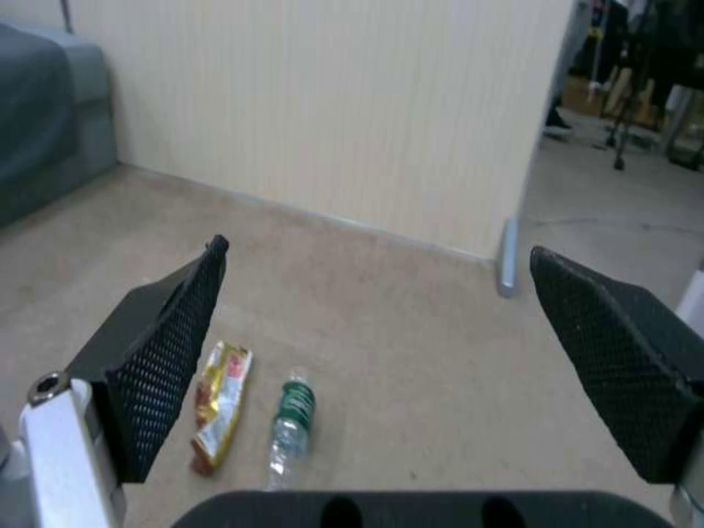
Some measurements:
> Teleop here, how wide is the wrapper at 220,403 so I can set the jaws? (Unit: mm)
72 millimeters
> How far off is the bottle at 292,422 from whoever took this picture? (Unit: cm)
52.1 centimeters
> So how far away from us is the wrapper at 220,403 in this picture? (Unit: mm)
579 millimeters
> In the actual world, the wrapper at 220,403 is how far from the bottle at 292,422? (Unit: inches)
5.5 inches
